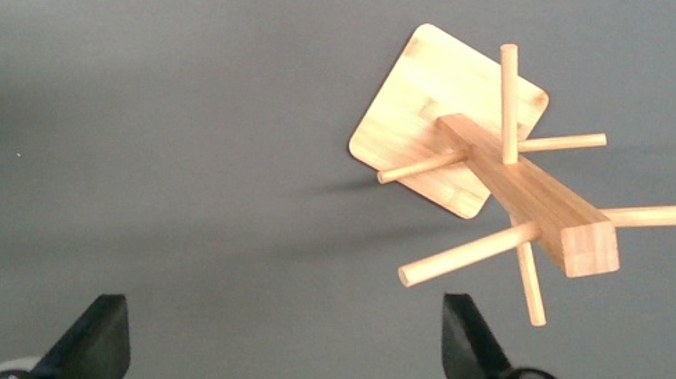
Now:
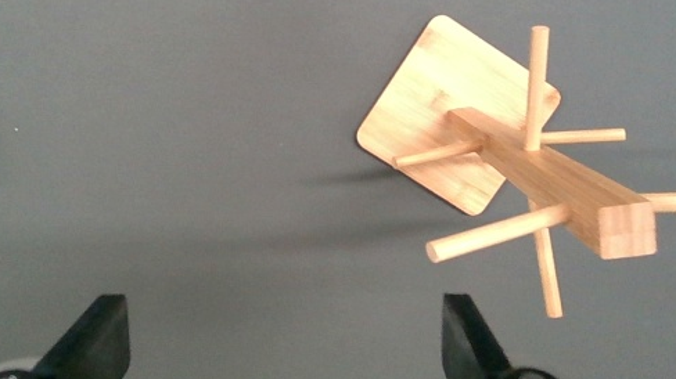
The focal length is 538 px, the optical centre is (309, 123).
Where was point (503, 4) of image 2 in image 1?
[487, 10]
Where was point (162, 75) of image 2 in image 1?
[156, 95]
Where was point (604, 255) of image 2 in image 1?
[569, 273]
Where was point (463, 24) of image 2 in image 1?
[448, 31]
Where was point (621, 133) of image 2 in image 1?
[602, 138]
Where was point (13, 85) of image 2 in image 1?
[13, 111]
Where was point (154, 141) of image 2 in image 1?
[152, 160]
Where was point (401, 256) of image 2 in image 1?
[398, 261]
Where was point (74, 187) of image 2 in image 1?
[77, 208]
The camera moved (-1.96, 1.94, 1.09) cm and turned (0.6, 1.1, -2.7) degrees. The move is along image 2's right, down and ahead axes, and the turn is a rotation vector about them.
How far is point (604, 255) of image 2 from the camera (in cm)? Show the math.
In image 1: (569, 273)
Lens distortion: small
Without the rotation = (569, 273) rotated by (-0.6, -1.1, 2.7) degrees = (550, 290)
Parallax in x = 550 − 604 = -54 px
Pixels from centre = 550 − 309 = 241 px
Depth = (focal length × move right − pixels from centre × move ahead) ÷ parallax = (538 × (-1.96) − 241 × 1.09) ÷ (-54) = (-1054.48 − 262.69) ÷ (-54) = -1317.17 ÷ (-54) = 24.4 cm
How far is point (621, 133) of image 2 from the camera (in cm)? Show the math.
In image 1: (602, 138)
Lens distortion: small
Without the rotation = (602, 138) rotated by (-0.6, -1.1, 2.7) degrees = (588, 157)
Parallax in x = 588 − 621 = -33 px
Pixels from centre = 588 − 309 = 279 px
Depth = (focal length × move right − pixels from centre × move ahead) ÷ parallax = (538 × (-1.96) − 279 × 1.09) ÷ (-33) = (-1054.48 − 304.11) ÷ (-33) = -1358.59 ÷ (-33) = 41.2 cm
